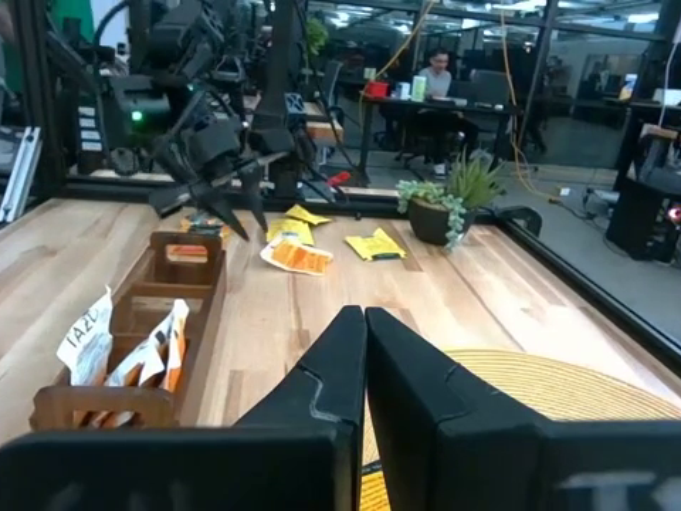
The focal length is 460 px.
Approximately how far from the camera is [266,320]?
45.0 centimetres

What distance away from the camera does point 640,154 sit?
3610mm

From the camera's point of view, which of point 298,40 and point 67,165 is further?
point 67,165

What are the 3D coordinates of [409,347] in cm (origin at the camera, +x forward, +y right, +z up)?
(8.2, 1.2, -1.6)

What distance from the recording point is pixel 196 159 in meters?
0.494

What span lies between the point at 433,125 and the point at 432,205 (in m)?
4.077

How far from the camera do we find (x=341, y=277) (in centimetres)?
55.4

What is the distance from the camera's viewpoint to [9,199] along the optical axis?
61.7cm

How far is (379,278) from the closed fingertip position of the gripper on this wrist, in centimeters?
45.3

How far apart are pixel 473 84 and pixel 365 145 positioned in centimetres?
115.4

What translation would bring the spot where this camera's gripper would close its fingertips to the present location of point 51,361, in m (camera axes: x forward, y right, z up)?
(0.247, -0.235, -0.065)

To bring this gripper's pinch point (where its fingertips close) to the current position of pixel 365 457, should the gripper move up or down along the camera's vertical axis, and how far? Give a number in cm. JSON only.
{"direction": "down", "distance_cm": 11.3}

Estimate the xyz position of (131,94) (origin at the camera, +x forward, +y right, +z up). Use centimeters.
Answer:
(47.4, -21.8, 16.8)

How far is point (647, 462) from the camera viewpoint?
0.035m

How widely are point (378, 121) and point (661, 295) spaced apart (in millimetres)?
2736

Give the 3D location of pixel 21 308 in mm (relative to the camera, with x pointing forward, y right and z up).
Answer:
(419, -296, -50)

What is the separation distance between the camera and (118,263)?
1.727 feet

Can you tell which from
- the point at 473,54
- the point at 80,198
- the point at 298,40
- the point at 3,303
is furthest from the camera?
the point at 473,54

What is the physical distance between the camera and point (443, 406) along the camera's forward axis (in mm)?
63

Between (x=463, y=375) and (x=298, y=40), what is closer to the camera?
(x=463, y=375)

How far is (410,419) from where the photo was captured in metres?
0.071

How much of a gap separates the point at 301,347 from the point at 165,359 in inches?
6.53

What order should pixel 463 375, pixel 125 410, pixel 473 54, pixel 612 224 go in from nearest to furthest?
pixel 463 375 < pixel 125 410 < pixel 612 224 < pixel 473 54

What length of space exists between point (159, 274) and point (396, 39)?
4320 mm

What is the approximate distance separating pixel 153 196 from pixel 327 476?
52.9cm

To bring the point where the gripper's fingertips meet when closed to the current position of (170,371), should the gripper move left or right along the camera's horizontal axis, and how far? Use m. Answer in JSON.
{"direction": "left", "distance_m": 0.102}

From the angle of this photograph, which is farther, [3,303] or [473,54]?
[473,54]
